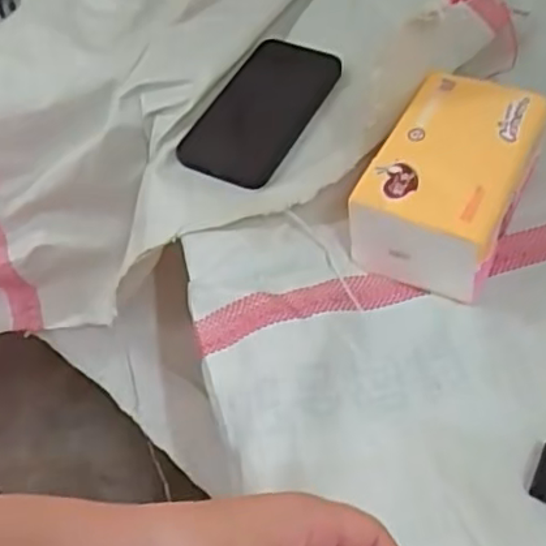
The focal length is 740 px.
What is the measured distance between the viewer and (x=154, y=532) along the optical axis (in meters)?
0.265

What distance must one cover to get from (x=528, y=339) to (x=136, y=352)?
0.436m

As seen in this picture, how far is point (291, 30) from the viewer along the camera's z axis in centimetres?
68.1

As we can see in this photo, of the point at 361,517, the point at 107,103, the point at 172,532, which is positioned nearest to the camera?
the point at 172,532

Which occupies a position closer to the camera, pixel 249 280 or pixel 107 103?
pixel 249 280

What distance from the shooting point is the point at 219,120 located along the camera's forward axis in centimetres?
62.2

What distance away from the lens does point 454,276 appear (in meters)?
0.481

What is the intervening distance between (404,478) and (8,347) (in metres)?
0.502

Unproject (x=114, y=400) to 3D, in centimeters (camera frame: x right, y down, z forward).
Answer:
(-16.9, 13.6, 78.5)

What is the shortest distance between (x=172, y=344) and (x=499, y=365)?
397mm

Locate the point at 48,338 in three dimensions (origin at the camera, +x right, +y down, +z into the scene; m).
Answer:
(-0.235, 0.068, 0.775)

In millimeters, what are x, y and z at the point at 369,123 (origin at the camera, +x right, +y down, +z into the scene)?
(68, -106, 519)

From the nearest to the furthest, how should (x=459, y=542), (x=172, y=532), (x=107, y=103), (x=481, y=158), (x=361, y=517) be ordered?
(x=172, y=532) < (x=361, y=517) < (x=459, y=542) < (x=481, y=158) < (x=107, y=103)

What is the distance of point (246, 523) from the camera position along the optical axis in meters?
0.275

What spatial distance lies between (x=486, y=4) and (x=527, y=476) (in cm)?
33.7

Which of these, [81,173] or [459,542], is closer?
[459,542]

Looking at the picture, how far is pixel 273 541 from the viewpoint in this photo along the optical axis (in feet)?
0.900

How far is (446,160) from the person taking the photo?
1.586ft

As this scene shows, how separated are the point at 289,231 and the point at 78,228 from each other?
10.39 inches

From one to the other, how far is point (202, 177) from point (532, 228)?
0.836 feet

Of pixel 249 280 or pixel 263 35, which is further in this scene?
pixel 263 35

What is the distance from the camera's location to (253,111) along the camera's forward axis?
0.630m

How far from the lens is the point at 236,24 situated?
66.7cm
